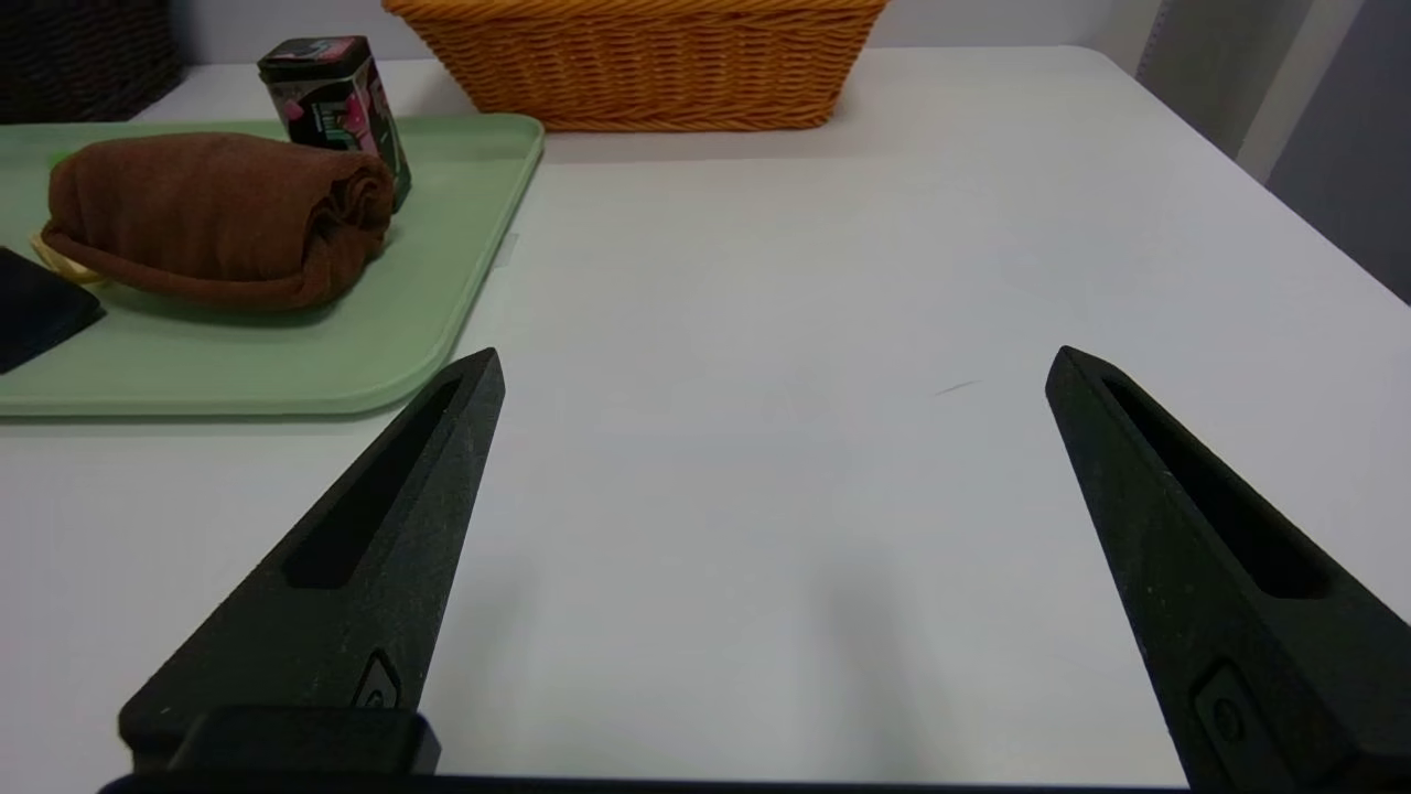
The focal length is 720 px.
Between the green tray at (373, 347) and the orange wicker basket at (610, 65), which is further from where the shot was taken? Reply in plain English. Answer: The orange wicker basket is deeper.
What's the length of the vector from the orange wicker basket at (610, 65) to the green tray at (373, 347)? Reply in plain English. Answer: The distance is about 9.0 inches.
